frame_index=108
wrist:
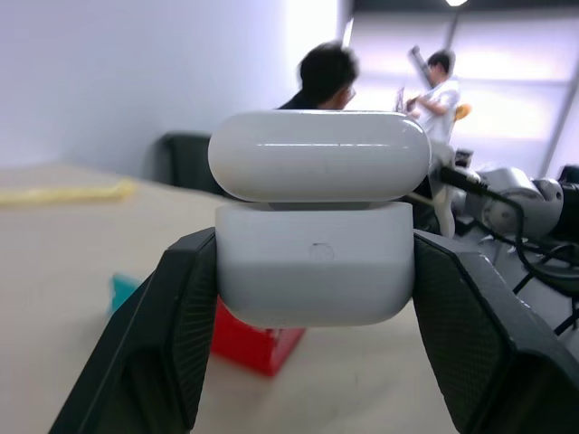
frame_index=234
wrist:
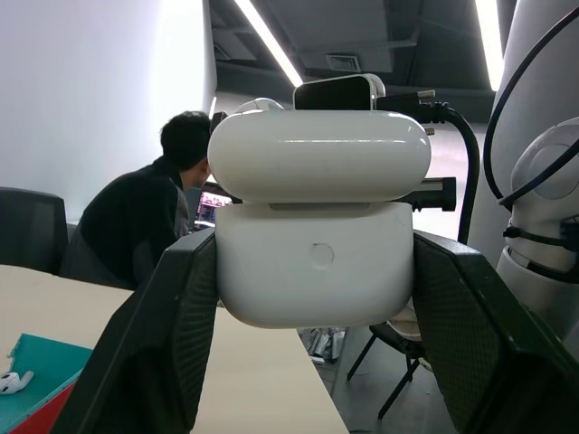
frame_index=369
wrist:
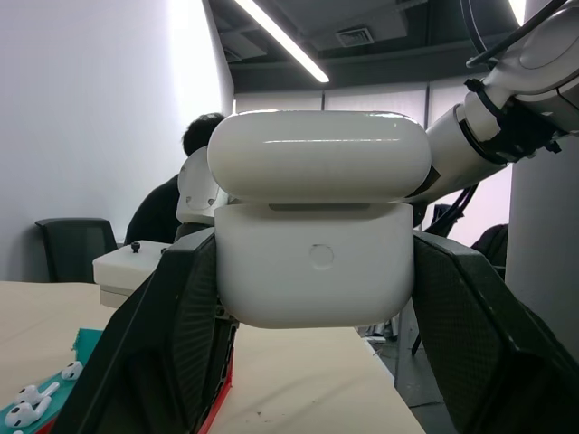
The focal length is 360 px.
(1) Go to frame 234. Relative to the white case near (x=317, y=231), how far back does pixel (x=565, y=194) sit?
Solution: roughly 15.4cm
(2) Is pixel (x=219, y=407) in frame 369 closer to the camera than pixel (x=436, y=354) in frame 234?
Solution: no
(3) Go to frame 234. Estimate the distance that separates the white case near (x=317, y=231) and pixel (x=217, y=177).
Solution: roughly 2.8cm
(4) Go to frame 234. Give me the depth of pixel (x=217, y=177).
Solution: roughly 8.6cm
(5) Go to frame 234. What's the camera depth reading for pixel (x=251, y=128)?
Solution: roughly 8.2cm
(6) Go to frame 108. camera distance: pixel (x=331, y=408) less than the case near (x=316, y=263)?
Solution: no
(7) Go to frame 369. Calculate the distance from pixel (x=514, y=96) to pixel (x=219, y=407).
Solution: roughly 34.6cm
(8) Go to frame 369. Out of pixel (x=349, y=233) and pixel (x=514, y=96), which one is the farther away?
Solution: pixel (x=514, y=96)
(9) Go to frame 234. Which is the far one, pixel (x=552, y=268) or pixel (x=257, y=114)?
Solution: pixel (x=552, y=268)
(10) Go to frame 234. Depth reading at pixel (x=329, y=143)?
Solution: roughly 8.0cm
